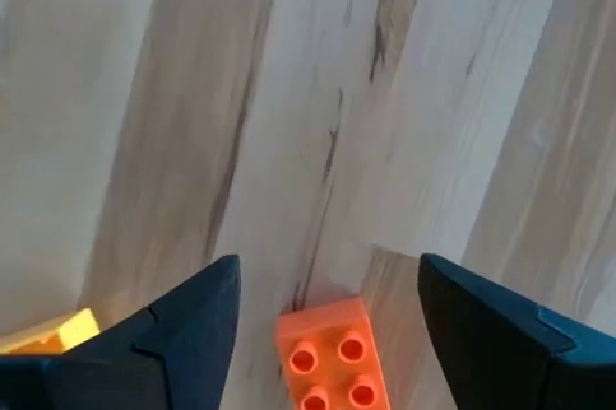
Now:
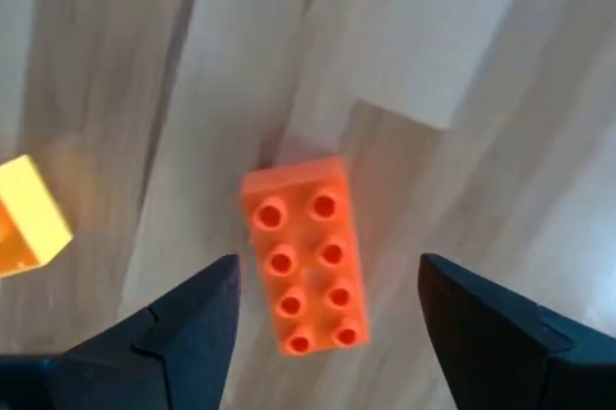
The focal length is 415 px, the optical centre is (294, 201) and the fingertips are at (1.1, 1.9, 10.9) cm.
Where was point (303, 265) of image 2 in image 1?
[336, 408]
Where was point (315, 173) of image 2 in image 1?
[342, 315]
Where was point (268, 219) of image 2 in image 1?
[302, 363]
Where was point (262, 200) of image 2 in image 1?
[295, 344]
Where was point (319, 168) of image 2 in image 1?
[345, 309]
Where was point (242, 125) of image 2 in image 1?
[276, 272]
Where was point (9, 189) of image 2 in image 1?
[71, 338]
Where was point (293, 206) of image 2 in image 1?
[324, 350]
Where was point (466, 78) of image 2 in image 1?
[468, 222]
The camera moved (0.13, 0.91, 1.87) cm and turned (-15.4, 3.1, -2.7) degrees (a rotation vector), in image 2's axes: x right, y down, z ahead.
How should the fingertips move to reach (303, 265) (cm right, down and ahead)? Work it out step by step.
Match in image 1: (336, 408)
Lens distortion: small, but there's too little parallax to triangulate reliably
Estimated depth ≈ 12.1 cm
Right of the camera = (x − centre x) × depth ÷ focal length = (303 − 294) × 12.1 ÷ 415 = 0.3 cm
Down from the camera = (y − centre y) × depth ÷ focal length = (265 − 201) × 12.1 ÷ 415 = 1.9 cm
From the fingertips = (right, down, depth) − fingertips = (0.3, 1.9, 12.1) − (1.1, 1.9, 10.9) = (-0.8, 0.0, 1.2) cm
Would the fingertips close on that exact spot? maybe
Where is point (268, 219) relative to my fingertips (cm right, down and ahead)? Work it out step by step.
Match in image 1: (302, 363)
Lens distortion: small
Without the rotation = (302, 363) rotated by (15.4, -3.1, 2.7) degrees = (275, 244)
Parallax in y = 244 − 219 = 25 px
Pixels from centre = 244 − 201 = 43 px
Depth = (focal length × move down − pixels from centre × move ahead) ÷ parallax = (415 × 0.91 − 43 × 1.87) ÷ 25 = (377.65 − 80.41) ÷ 25 = 297.24 ÷ 25 = 11.9 cm
Right of the camera = (x − centre x) × depth ÷ focal length = (268 − 294) × 11.9 ÷ 415 = -0.7 cm
Down from the camera = (y − centre y) × depth ÷ focal length = (219 − 201) × 11.9 ÷ 415 = 0.5 cm
From the fingertips = (right, down, depth) − fingertips = (-0.7, 0.5, 11.9) − (1.1, 1.9, 10.9) = (-1.8, -1.4, 1.0) cm
Would the fingertips close on that exact spot? maybe
